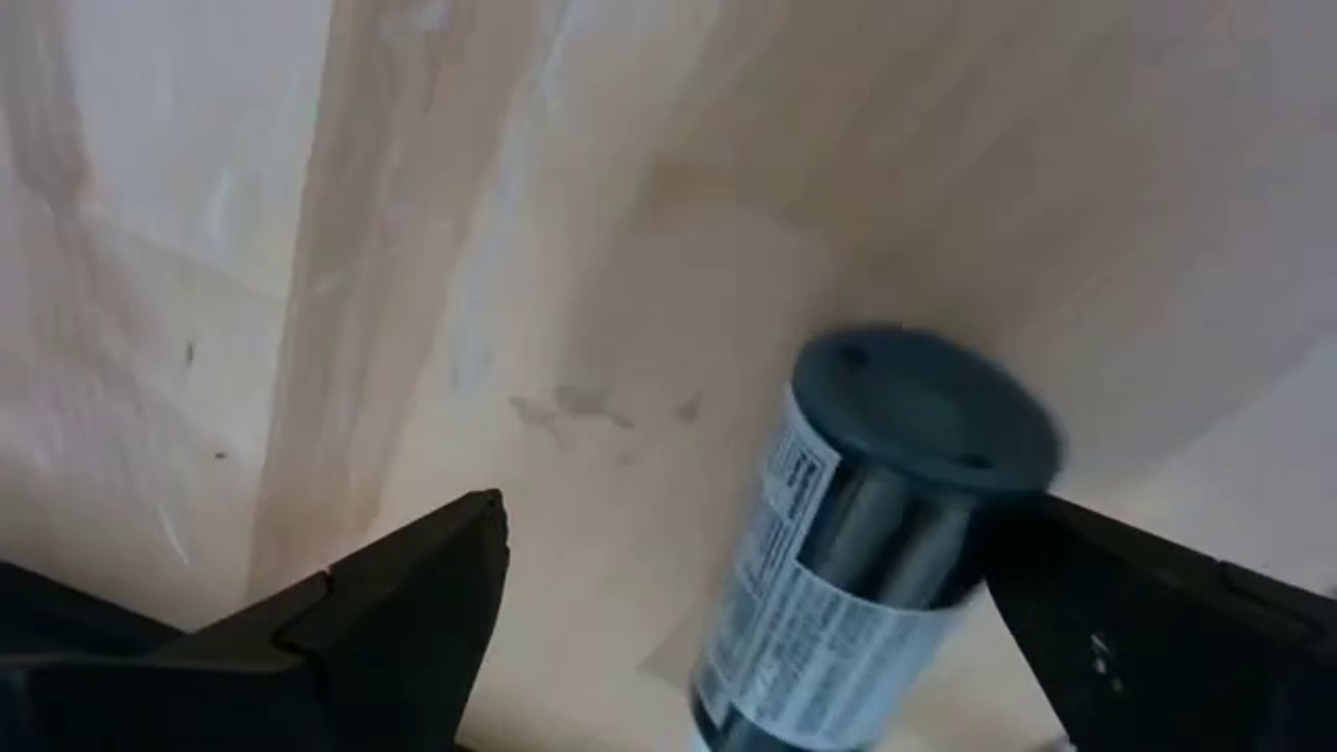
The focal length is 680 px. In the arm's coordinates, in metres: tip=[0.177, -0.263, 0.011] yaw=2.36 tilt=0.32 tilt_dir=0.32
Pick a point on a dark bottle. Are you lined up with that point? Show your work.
Dark bottle: at (868, 531)
Spot straight below the gripper: (747, 398)
Error right in the image: about 0.018 m
Error up in the image: about 0.011 m (measured parallel to the ground, though from here the point appears below the landing spot)
Image right, in the arm's axes = (cos(yaw), sin(yaw)) = (cos(2.36), sin(2.36)) = (-0.710, 0.704)
Image up, in the arm's axes = (-sin(yaw), cos(yaw)) = (-0.704, -0.710)
Move = error right * image right + error up * image up = 0.018 * (-0.710, 0.704) + 0.011 * (-0.704, -0.710) = (-0.021, 0.005) m
Target = tip + move = (0.177, -0.263) + (-0.021, 0.005) = (0.156, -0.258) m
Length of the move = sqrt((-0.021)^2 + 0.005^2) = 0.022 m
Lined up (within 0.02 m)? 0.022 >= 0.02, so no
